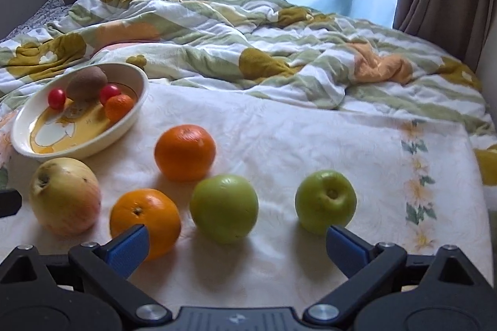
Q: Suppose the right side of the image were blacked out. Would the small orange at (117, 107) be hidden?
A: no
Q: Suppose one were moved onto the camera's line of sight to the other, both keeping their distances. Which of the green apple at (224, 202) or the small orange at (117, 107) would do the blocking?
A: the green apple
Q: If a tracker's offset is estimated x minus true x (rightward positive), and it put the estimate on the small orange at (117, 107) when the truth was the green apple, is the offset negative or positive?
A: negative
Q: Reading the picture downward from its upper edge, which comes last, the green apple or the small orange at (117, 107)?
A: the green apple
